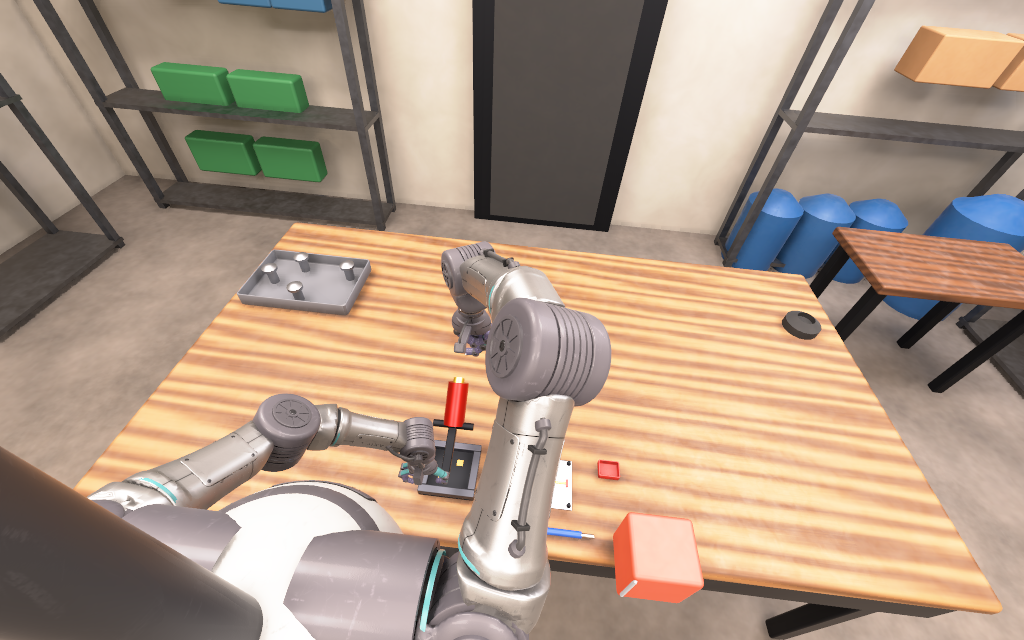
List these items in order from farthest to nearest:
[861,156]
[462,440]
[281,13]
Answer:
[861,156] → [281,13] → [462,440]

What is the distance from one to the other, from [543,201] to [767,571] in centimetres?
279.0

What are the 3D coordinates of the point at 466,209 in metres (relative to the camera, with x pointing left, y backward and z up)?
(0.383, -3.553, 0.930)

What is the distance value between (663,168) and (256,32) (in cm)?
292.4

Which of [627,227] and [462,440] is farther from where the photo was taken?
[627,227]

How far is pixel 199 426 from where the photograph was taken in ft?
3.758

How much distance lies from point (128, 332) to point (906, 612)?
354.4 cm

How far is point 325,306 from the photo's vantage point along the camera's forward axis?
1.434 metres

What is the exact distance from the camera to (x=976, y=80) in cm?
224.7

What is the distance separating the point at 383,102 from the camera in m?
3.001

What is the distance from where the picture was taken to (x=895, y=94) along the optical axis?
266.3 cm

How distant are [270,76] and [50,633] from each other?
3.339 metres

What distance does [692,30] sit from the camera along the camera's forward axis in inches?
99.64

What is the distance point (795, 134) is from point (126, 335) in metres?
4.055

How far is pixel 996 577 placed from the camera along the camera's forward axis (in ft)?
5.849

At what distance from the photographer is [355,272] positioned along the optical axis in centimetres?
161.4

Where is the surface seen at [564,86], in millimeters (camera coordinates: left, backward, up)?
(-336, -2705, 1496)

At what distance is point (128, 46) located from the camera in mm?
2901

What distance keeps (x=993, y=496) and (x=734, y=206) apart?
213.0cm

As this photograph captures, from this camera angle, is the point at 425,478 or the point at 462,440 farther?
the point at 462,440

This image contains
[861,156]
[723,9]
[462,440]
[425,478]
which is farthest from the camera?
[861,156]

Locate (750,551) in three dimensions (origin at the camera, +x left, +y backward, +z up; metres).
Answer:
(-0.566, -1.002, -0.549)

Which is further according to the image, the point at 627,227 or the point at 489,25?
the point at 627,227
